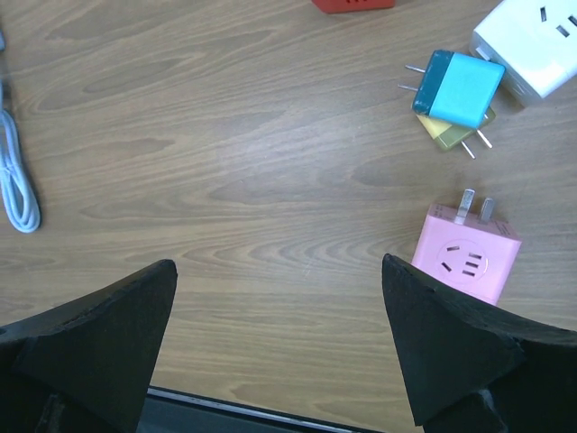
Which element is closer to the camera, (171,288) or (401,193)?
(171,288)

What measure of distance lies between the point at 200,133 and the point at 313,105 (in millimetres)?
127

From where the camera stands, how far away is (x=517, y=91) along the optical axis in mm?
233

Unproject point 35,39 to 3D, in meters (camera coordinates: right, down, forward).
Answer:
(-0.325, -0.230, 0.450)

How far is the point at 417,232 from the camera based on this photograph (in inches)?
11.85

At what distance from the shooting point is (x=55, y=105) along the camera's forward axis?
457 mm

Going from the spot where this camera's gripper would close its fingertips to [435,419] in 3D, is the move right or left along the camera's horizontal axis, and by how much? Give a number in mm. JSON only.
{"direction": "right", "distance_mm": 44}

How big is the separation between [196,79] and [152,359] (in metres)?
0.311

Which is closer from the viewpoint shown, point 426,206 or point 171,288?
point 171,288

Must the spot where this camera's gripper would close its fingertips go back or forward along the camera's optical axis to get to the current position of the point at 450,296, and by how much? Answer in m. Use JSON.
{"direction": "back", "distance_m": 0.052}

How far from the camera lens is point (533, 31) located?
0.641 feet

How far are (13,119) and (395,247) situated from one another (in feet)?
1.782

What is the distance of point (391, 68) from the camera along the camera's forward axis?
0.285 m

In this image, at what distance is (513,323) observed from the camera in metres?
0.078

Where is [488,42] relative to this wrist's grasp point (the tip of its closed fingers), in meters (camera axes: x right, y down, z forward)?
(0.120, -0.122, 0.056)

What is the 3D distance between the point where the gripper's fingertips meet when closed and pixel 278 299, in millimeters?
232

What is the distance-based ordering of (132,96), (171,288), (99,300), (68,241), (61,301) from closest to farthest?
(99,300) → (171,288) → (132,96) → (68,241) → (61,301)

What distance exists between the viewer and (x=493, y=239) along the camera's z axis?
0.736ft

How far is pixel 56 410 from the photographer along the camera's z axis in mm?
74

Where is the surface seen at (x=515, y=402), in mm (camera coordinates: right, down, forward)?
(40, 32, 62)

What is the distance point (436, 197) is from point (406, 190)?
0.97 inches

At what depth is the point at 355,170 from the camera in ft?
1.027

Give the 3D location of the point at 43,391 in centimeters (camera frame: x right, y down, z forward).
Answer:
(-4.9, 3.4, 7.0)

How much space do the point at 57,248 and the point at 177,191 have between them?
0.823 feet

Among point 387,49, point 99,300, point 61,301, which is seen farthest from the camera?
point 61,301

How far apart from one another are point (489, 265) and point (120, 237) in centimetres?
41.2

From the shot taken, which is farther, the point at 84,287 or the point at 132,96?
the point at 84,287
